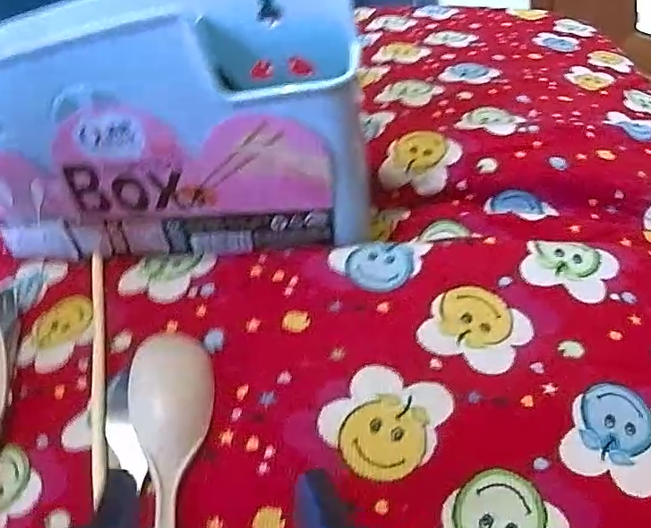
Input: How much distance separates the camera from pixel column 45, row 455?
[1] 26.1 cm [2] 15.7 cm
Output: 2
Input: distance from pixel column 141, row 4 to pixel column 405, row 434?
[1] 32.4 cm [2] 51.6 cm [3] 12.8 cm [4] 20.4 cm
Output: 4
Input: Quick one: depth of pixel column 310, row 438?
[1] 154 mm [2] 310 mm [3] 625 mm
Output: 1
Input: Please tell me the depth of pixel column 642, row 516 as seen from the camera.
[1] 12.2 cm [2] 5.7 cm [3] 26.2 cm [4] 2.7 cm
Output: 1
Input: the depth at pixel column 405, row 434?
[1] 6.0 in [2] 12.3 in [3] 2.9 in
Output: 1
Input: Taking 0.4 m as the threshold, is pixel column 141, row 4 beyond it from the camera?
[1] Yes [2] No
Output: 2
